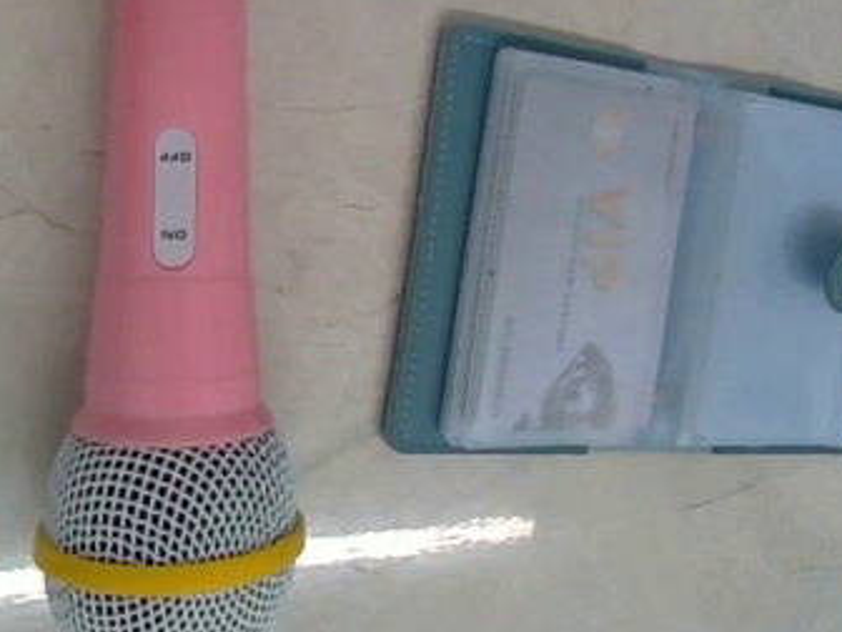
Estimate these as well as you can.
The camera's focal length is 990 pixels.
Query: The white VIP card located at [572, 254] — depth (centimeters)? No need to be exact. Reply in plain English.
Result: The white VIP card located at [572, 254] appears at a camera distance of 25 centimeters.
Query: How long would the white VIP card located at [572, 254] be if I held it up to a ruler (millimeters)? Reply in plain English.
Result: At its longest, the white VIP card located at [572, 254] measures roughly 96 millimeters.
